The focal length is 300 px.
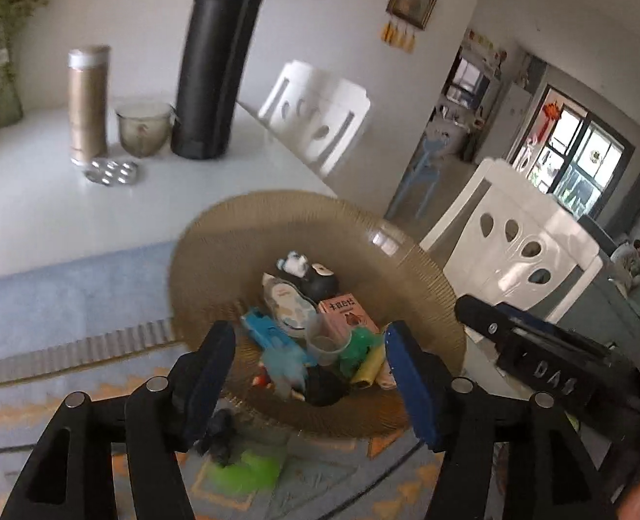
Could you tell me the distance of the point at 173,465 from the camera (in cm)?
4.6

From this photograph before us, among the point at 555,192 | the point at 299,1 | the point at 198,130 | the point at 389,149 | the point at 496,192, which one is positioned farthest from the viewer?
the point at 555,192

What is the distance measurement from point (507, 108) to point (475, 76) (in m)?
0.948

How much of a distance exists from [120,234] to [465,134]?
4.758 metres

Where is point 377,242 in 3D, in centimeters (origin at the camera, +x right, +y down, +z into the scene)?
(6.7, -2.0, 34.6)

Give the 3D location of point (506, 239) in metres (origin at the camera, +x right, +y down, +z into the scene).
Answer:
(0.410, -0.042, 0.566)

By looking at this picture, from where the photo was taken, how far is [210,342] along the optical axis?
0.312 feet

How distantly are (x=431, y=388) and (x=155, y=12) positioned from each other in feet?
2.977

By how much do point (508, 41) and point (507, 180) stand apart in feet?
15.678

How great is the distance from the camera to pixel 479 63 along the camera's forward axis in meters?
3.152

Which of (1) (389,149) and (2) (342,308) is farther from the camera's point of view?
(1) (389,149)

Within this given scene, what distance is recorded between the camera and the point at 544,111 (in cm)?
374.3

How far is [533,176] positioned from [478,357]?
597.1cm

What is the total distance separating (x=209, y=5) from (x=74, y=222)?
13.86 inches

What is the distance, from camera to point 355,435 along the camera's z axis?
0.158 metres

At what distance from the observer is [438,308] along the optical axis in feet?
0.945

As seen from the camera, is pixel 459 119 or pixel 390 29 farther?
pixel 459 119

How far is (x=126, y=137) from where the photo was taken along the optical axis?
38.2 centimetres

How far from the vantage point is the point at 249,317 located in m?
0.259

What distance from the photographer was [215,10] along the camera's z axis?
11.56 inches

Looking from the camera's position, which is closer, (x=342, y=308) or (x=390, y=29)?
(x=342, y=308)

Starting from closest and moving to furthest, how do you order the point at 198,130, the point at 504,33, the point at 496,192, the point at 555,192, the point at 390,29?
the point at 198,130, the point at 496,192, the point at 390,29, the point at 504,33, the point at 555,192

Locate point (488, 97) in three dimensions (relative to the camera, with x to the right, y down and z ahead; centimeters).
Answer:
(274.9, -255.7, 375.2)
